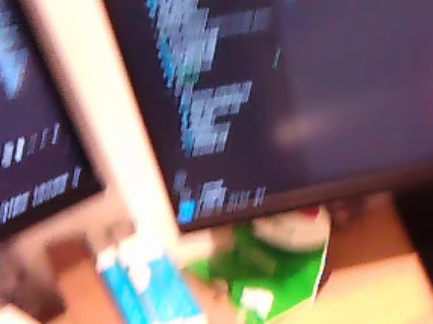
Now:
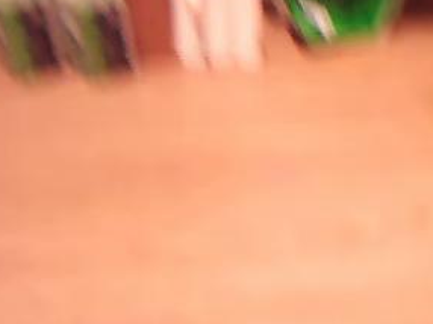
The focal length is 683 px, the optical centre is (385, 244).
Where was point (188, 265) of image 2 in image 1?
out of view
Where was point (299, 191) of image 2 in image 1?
out of view
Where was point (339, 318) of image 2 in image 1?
out of view
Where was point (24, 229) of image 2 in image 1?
out of view
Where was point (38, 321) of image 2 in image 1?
out of view
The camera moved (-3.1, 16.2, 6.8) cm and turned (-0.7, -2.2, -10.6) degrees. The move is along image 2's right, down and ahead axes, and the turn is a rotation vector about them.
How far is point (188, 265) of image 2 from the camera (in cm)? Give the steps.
In image 1: out of view, so can't triangulate
Depth ≈ 30.8 cm
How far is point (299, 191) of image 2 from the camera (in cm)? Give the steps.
In image 1: out of view, so can't triangulate
Depth ≈ 35.7 cm
